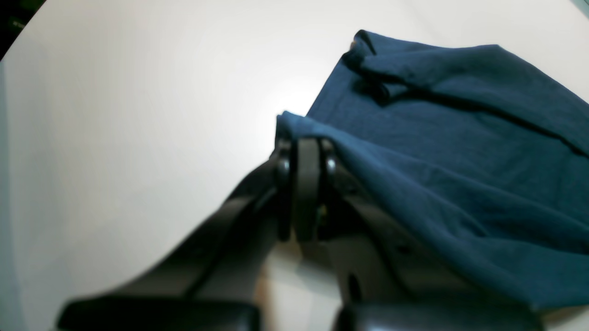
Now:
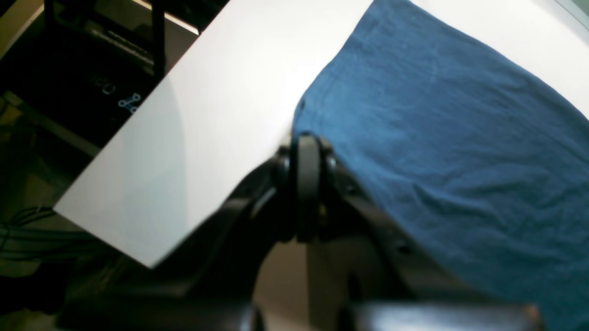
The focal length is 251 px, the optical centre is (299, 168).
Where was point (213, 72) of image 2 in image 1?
[55, 39]
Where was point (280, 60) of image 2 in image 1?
[159, 18]
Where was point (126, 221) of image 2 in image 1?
out of view
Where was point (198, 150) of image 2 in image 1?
[20, 158]
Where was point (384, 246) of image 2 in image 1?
on the gripper
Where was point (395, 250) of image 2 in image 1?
on the gripper
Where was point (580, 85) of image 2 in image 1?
[559, 42]
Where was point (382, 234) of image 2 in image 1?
on the gripper
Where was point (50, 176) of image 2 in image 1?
out of view
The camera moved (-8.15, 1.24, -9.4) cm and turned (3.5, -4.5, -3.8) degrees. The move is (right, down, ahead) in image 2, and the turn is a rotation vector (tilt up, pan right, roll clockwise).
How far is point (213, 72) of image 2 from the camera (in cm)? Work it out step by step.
Match in image 1: (55, 39)
Lens distortion: too large to triangulate
Depth ≈ 34.6 cm
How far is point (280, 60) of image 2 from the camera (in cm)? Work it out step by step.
Match in image 1: (159, 18)
Lens distortion: small
Corrected for the turn = (159, 18) rotated by (-3.5, 4.5, 3.8) degrees = (197, 36)
Disparity in x = 197 - 280 = -83 px
Pixels from centre = 197 - 299 = -102 px
Depth = (focal length · move right - pixels from centre · move ahead) / disparity = (251 · (-8.15) - (-102) · (-9.4)) / (-83) = (-2045.65 - 958.8) / (-83) = -3004.45 / (-83) = 36.2 cm
